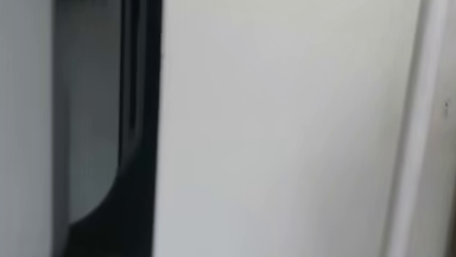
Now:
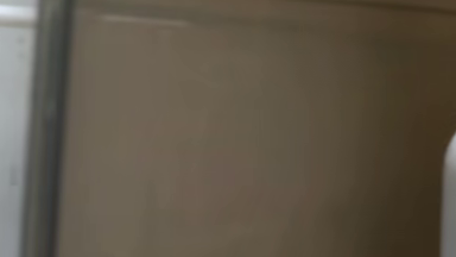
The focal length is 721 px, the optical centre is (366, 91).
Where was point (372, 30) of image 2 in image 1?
out of view
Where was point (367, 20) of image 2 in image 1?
out of view
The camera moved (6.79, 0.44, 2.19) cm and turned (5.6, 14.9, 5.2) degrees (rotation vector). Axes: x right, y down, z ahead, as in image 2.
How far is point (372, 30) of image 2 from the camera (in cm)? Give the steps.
Same point in image 1: out of view, so can't triangulate
Depth ≈ 26.0 cm
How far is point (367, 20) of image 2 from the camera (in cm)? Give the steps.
Same point in image 1: out of view, so can't triangulate
Depth ≈ 25.8 cm
